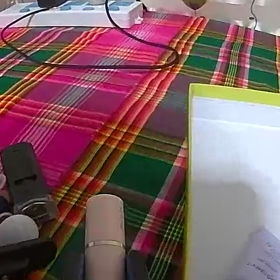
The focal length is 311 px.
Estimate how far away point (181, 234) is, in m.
0.180
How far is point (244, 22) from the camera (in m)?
0.413
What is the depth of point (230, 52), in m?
0.349
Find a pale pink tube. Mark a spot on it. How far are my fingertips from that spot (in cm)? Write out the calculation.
Where the fingertips would meet: at (103, 268), depth ~ 12.9 cm
Pale pink tube: at (105, 248), depth ~ 11.8 cm
Forward = object depth - fingertip depth = 11.8 - 12.9 = -1.1 cm
Right of the fingertips ~ 0.1 cm
Down from the fingertips ~ -1.1 cm
Distance = sqrt(forward**2 + right**2 + down**2) = sqrt((-1.1)**2 + 0.1**2 + (-1.1)**2) = 1.6 cm
